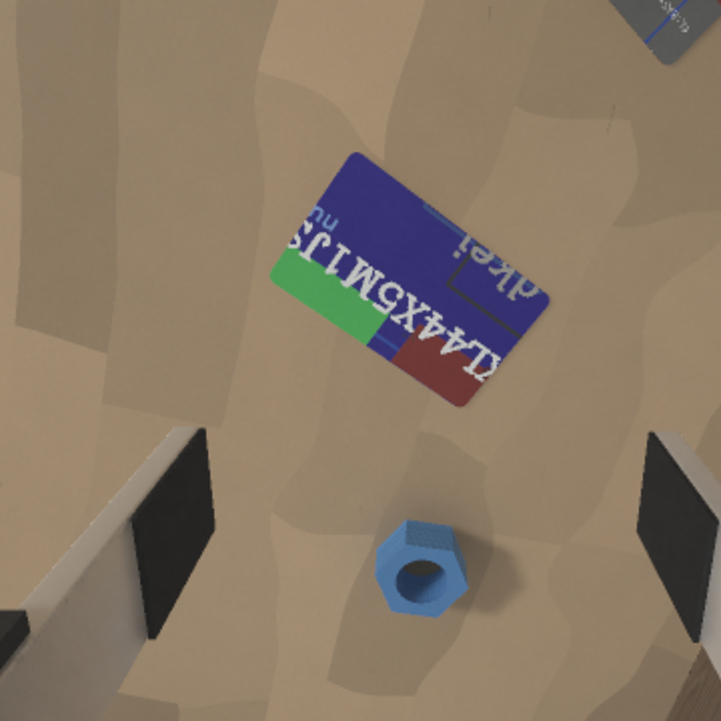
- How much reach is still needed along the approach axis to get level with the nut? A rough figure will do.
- 12 cm
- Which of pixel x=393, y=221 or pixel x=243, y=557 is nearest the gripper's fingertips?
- pixel x=393, y=221
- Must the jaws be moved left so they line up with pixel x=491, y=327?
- no
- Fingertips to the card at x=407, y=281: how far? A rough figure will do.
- 13 cm
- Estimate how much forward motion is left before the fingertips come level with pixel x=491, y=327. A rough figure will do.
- 13 cm
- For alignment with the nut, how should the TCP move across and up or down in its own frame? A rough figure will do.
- 0 cm left, then 12 cm down
